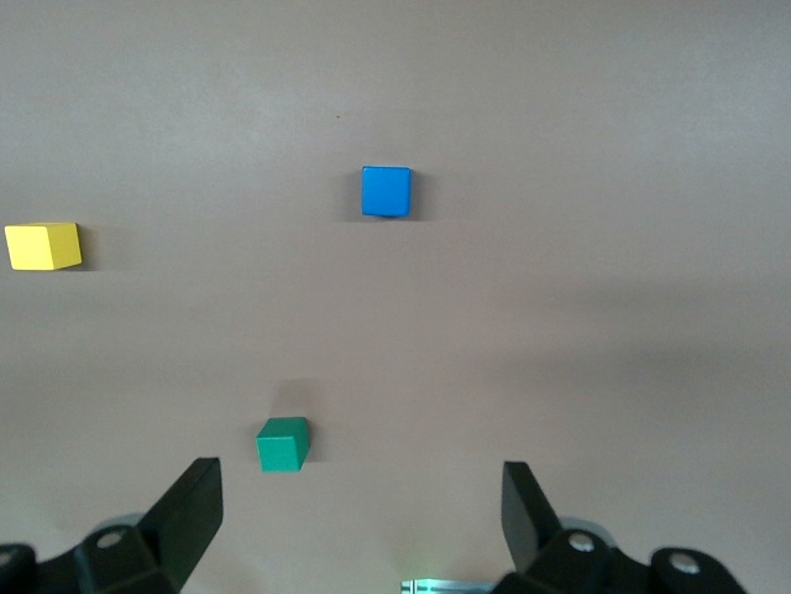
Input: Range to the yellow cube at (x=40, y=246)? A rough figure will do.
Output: It's about 53 centimeters away.
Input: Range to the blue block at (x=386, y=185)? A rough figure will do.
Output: It's about 50 centimeters away.
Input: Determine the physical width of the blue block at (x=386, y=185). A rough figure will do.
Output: My estimate is 5 centimeters.
